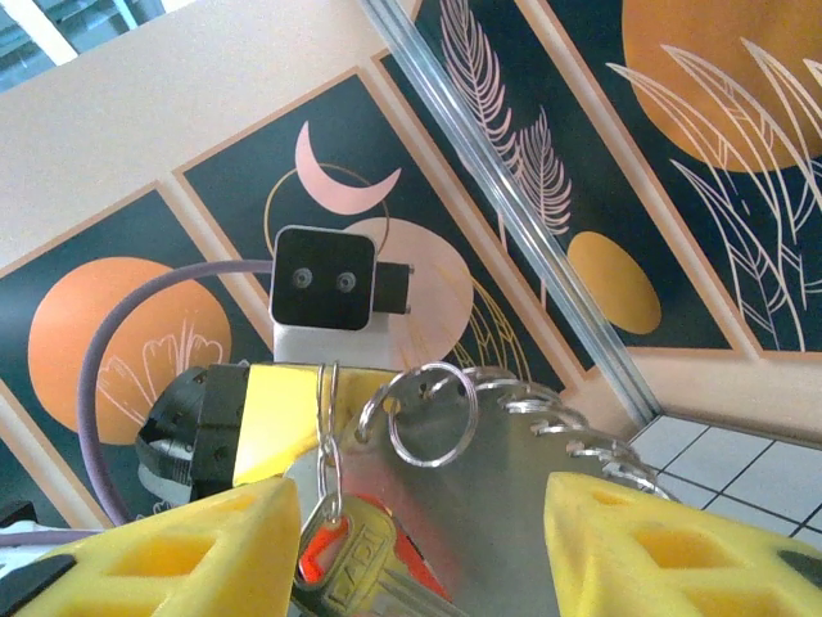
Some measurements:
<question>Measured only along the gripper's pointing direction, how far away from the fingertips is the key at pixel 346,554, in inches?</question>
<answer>0.4 inches</answer>
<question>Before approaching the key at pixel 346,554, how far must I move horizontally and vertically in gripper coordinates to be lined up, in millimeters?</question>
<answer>left: 17 millimeters, down: 27 millimeters</answer>
